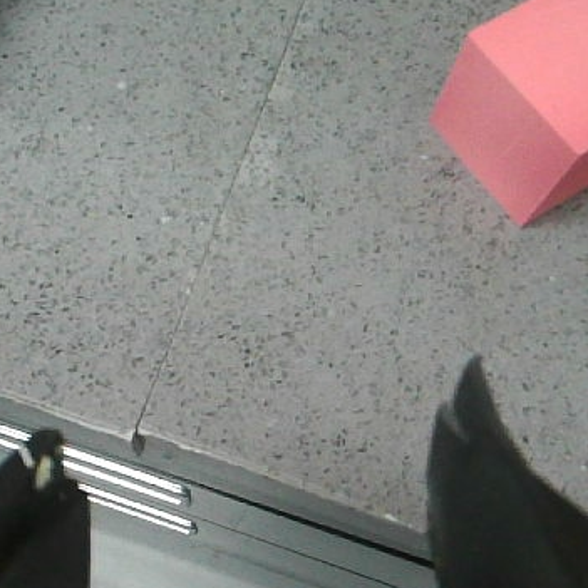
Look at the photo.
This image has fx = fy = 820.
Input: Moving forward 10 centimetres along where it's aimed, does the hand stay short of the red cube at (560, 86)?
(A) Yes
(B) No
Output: A
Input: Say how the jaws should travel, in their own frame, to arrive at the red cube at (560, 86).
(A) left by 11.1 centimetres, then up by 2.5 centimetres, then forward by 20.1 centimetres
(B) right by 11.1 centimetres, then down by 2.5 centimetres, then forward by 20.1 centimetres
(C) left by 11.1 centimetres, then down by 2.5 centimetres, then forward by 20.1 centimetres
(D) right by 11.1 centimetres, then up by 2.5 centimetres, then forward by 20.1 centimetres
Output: D
